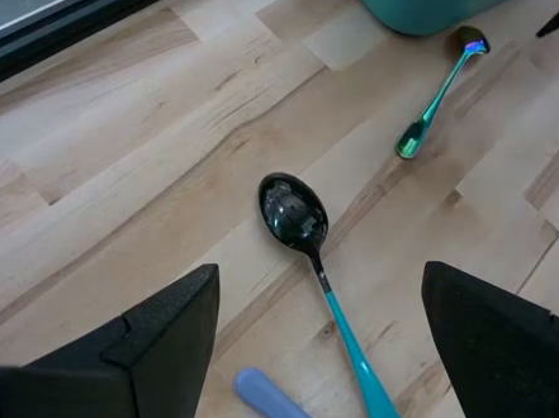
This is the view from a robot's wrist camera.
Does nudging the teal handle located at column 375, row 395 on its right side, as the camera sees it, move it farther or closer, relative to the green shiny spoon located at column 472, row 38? farther
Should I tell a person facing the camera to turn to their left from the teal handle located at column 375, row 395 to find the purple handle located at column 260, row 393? no
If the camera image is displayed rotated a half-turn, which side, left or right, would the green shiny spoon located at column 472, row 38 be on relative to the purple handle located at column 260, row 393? left
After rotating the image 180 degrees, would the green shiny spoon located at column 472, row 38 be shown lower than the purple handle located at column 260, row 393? yes
